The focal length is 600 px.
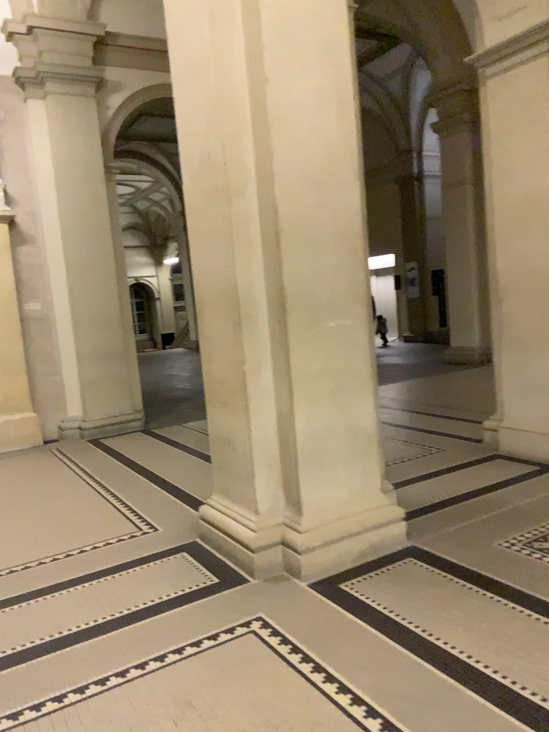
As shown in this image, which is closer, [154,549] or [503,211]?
[154,549]

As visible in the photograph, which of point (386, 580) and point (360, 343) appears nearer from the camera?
point (386, 580)

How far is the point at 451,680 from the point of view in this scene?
2.16m

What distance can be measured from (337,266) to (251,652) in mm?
1884

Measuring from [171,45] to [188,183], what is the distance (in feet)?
2.30

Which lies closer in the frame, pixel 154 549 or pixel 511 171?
pixel 154 549

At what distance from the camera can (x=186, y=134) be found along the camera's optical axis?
10.7 feet

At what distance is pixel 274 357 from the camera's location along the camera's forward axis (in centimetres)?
316

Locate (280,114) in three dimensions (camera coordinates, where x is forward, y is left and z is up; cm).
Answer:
(299, -3, 120)

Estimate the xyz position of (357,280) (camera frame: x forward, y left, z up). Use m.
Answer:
(3.29, -0.46, 0.42)

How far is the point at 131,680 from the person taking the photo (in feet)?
7.66

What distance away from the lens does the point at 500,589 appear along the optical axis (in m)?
2.77

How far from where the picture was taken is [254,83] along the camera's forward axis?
9.94 feet

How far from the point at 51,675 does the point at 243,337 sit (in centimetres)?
172

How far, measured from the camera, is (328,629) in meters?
2.57

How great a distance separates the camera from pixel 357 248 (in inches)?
129

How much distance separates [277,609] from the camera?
2.77 meters

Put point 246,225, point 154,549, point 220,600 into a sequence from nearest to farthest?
point 220,600
point 246,225
point 154,549

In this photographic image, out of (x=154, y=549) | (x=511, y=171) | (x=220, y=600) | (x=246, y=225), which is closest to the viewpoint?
(x=220, y=600)

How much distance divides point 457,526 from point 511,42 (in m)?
3.47

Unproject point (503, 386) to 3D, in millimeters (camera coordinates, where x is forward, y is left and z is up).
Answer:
(4961, -1886, -230)

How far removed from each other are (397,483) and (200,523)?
145 centimetres

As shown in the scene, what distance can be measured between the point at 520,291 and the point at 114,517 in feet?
11.3
